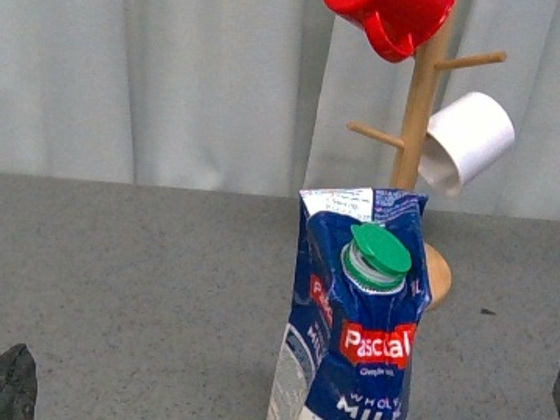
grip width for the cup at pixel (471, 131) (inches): 3.4
